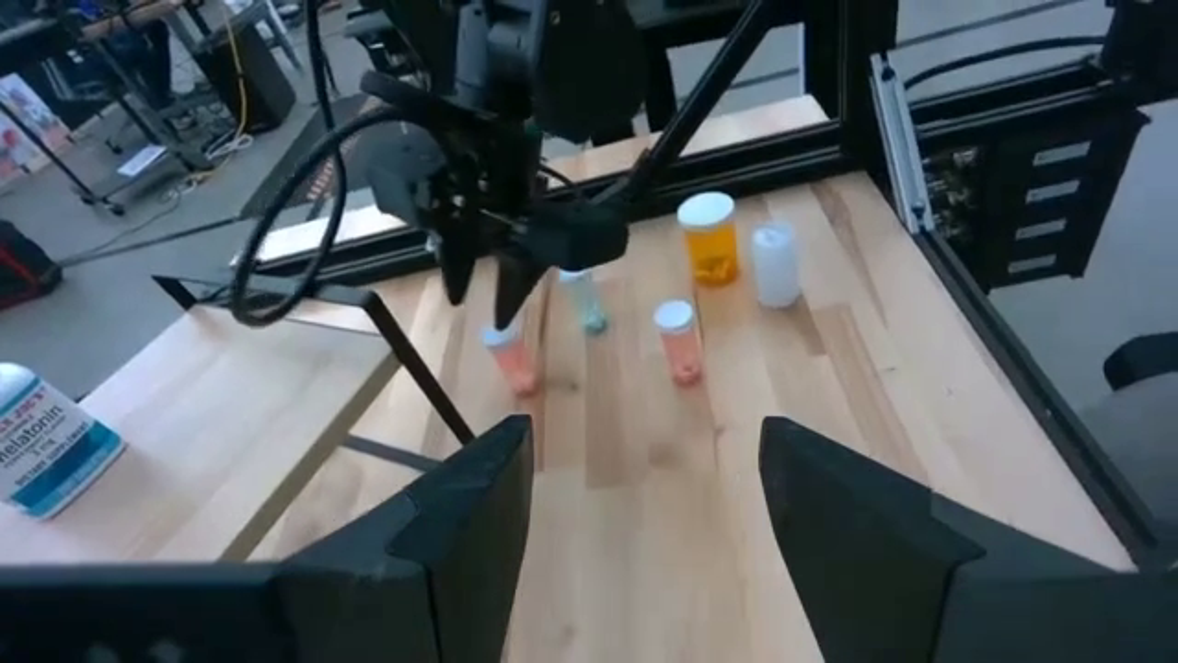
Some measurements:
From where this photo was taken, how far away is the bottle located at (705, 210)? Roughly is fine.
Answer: 18 in
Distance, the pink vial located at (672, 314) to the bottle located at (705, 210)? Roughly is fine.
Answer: 4 in
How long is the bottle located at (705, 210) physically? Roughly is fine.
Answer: 3 in
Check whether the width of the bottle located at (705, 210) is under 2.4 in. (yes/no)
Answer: yes
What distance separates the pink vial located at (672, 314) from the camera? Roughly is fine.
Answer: 16 in
